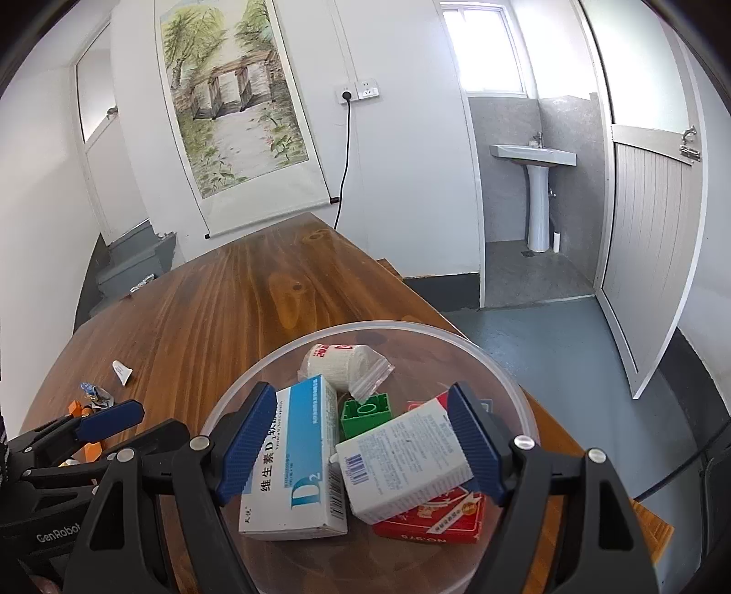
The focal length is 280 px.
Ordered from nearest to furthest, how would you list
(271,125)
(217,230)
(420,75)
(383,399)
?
(383,399) < (420,75) < (271,125) < (217,230)

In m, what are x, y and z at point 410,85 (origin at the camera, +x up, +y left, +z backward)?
(0.924, -0.210, -0.858)

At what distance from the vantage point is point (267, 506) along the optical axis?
0.420 ft

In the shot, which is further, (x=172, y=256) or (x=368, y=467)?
(x=172, y=256)

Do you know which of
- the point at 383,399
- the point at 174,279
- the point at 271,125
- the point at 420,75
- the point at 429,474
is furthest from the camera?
the point at 271,125

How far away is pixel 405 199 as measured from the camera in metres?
1.16

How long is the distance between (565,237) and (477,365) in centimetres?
208.2

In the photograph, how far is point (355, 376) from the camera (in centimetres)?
19.9

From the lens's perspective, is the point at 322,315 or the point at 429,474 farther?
the point at 322,315

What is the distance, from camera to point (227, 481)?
0.205 ft

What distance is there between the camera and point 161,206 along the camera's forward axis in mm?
1308

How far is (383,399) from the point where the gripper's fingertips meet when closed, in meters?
0.06

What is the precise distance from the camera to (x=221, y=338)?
0.34 meters

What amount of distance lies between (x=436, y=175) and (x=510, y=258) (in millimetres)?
1072

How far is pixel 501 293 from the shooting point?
1507mm

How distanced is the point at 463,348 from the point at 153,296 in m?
0.72

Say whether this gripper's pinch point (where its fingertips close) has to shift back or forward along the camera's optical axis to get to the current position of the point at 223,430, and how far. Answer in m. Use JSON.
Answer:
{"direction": "back", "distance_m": 0.049}

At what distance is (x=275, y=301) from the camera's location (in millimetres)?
388

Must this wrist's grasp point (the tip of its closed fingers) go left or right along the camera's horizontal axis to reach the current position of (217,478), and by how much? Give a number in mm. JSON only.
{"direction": "left", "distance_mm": 40}

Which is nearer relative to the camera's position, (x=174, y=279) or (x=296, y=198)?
(x=174, y=279)

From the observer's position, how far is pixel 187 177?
3.885ft

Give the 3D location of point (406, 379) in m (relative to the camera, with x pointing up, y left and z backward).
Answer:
(-0.054, -0.039, -0.223)

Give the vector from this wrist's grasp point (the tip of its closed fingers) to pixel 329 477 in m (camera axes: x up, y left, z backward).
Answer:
(-0.054, 0.017, -0.006)

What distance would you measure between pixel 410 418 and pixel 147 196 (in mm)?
1919

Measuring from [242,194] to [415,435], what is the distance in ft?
4.63

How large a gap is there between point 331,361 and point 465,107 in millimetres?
1199

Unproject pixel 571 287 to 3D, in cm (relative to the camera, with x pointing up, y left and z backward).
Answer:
(15.7, -130.1, -136.4)
